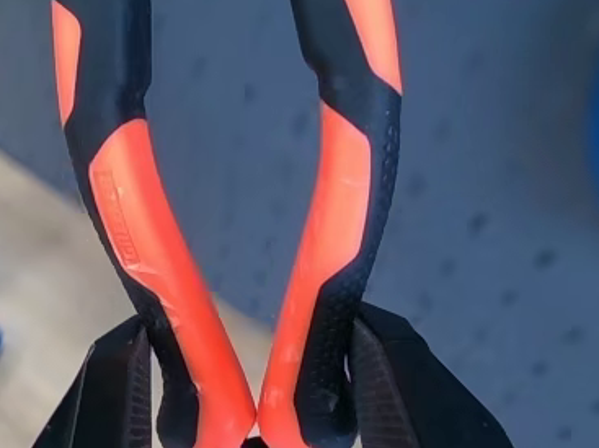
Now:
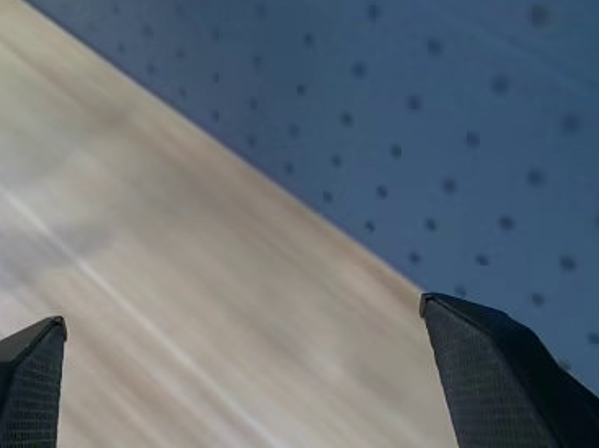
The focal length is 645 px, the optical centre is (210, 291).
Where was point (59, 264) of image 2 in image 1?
[14, 382]
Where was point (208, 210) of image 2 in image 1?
hidden
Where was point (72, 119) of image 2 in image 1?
[15, 239]
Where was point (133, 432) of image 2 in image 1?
out of view
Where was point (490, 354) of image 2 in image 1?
on the gripper
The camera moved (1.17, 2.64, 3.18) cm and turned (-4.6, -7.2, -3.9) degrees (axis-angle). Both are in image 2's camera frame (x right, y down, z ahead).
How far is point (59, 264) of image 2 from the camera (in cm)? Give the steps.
Match in image 1: (14, 382)
Lens distortion: small
With the camera's turn undone = (14, 382) rotated by (4.6, 7.2, 3.9) degrees = (97, 317)
Parallax in y = 317 − 264 = 53 px
Pixels from centre = 317 − 291 = 26 px
Depth = (focal length × move down − pixels from centre × move ahead) / parallax = (645 × 2.64 − 26 × 3.18) / 53 = (1702.8 − 82.68) / 53 = 1620.12 / 53 = 30.6 cm
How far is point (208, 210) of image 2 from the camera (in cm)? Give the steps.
Match in image 1: hidden, so can't triangulate
Depth by eye ≈ 31.4 cm
